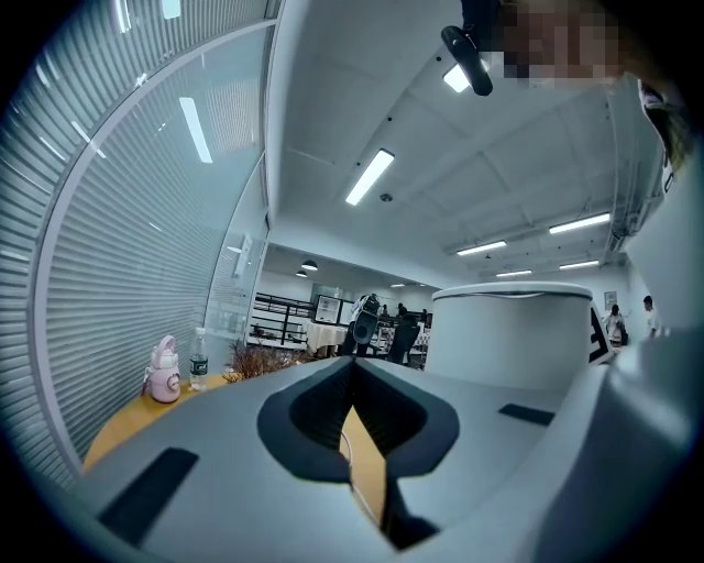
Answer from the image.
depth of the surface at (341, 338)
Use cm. About 254 cm
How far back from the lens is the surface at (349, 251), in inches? About 156 in
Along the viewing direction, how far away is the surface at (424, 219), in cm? About 406 cm
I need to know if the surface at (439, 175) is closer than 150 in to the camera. Yes
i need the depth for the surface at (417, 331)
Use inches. About 83 in
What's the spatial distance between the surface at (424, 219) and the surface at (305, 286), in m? About 4.05 m
